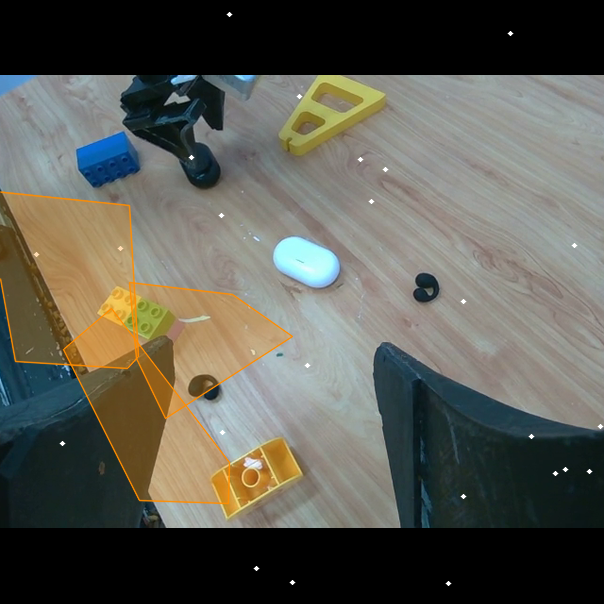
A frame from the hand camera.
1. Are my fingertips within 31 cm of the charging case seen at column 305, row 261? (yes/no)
Yes.
